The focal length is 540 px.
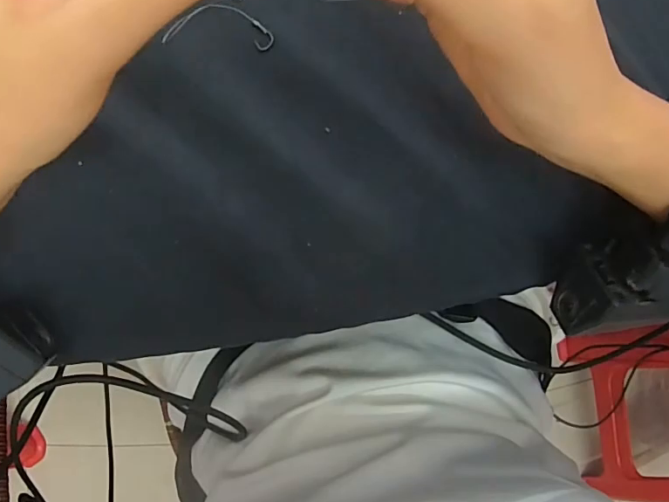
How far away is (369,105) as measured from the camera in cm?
22.2

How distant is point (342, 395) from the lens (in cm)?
33.0

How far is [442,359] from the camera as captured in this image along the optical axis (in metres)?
0.348

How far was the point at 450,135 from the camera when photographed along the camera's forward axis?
221 millimetres

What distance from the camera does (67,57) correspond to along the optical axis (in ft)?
0.334

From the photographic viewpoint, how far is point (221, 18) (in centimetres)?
22.4

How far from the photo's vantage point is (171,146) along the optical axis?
0.208 metres

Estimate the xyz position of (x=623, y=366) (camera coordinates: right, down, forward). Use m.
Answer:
(0.520, 0.203, 0.829)

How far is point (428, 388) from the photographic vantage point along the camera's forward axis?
336 mm

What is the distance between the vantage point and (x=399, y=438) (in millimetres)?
309
